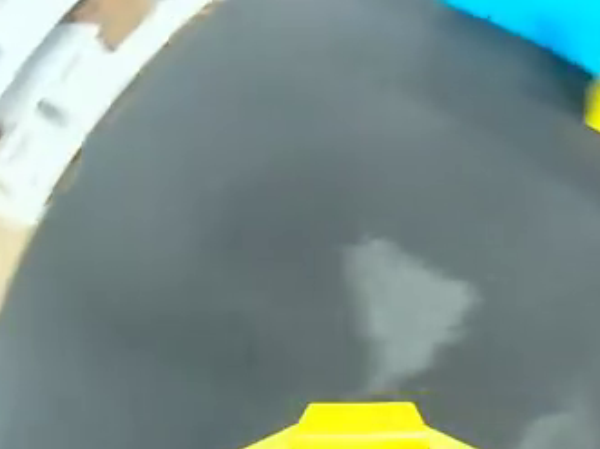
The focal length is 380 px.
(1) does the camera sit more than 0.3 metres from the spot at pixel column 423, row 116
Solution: Nope
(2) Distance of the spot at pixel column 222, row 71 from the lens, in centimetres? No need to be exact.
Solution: The spot at pixel column 222, row 71 sits about 24 centimetres away.
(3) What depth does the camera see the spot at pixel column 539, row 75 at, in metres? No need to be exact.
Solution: Somewhere near 0.18 metres.
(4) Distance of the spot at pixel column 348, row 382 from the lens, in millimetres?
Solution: It's roughly 158 millimetres from the lens.
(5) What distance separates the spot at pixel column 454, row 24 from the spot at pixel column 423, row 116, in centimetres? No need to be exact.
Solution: Somewhere around 8 centimetres.
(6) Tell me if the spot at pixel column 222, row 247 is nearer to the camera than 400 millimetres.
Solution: Yep
